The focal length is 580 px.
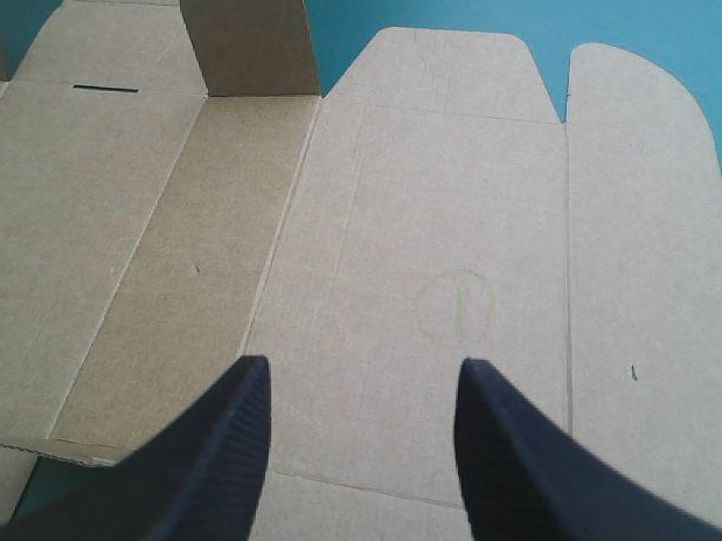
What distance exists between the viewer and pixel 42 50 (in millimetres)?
525

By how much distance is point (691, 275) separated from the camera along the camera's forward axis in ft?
1.167

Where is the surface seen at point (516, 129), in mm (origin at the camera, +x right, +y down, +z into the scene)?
(116, -105, 427)

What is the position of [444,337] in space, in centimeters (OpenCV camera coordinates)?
(5.0, 4.0, 34.7)

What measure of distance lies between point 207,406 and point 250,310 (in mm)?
274

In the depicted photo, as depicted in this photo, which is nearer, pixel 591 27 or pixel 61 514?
pixel 61 514

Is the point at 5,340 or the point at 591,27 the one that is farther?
the point at 591,27

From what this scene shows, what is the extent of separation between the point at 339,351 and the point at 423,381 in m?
0.053

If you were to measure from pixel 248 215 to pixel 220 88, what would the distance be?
0.131m

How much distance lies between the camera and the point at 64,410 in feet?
1.124

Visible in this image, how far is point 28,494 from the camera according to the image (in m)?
0.320

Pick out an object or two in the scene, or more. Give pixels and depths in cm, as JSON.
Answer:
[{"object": "box", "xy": [451, 227], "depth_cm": 38.8}]

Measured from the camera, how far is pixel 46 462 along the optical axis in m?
0.328

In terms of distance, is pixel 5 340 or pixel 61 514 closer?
pixel 61 514

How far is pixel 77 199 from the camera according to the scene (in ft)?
1.405

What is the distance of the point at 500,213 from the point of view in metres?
0.390

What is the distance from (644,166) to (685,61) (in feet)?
0.380

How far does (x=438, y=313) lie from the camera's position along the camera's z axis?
1.167ft
